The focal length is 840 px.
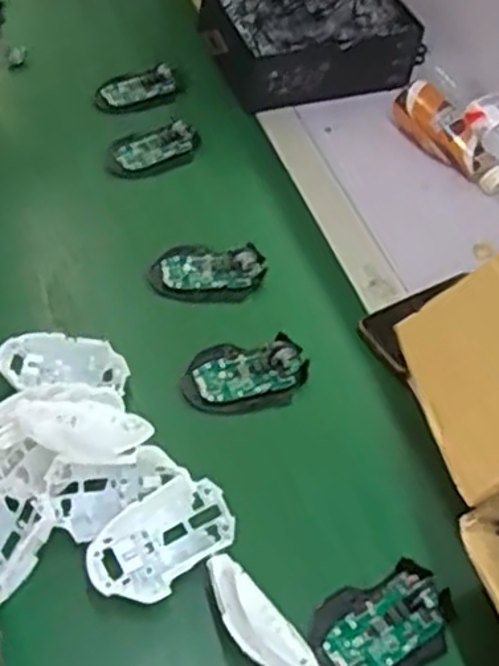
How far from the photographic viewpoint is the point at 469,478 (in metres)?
0.565

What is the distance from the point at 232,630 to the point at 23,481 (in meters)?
0.197

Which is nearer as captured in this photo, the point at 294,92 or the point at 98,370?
the point at 98,370

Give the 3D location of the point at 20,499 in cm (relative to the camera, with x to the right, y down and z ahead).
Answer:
(-17.8, 12.9, 65.1)

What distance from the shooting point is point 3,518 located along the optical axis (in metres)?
0.645

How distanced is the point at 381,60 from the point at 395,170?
166mm

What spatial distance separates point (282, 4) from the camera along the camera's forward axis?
41.33 inches

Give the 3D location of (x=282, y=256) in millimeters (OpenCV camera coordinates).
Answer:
(34, -79, 857)

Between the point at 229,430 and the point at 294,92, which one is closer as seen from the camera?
the point at 229,430

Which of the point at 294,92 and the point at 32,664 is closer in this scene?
the point at 32,664

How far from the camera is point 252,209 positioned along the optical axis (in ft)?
2.932

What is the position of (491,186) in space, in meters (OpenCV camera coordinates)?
(0.275, -0.168, 0.960)

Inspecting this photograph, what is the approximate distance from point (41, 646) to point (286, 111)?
2.190ft

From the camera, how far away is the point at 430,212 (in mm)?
917

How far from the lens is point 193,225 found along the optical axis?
885 mm

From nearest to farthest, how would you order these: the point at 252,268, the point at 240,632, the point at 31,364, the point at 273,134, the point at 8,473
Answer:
the point at 240,632 → the point at 8,473 → the point at 31,364 → the point at 252,268 → the point at 273,134

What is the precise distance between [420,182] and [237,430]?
0.372m

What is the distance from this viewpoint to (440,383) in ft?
2.058

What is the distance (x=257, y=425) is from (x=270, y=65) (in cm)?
44.4

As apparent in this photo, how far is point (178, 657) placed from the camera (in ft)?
1.991

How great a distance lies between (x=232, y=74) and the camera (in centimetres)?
98.2

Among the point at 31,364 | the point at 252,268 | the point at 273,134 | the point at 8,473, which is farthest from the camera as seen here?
the point at 273,134

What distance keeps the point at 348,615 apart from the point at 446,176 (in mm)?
517
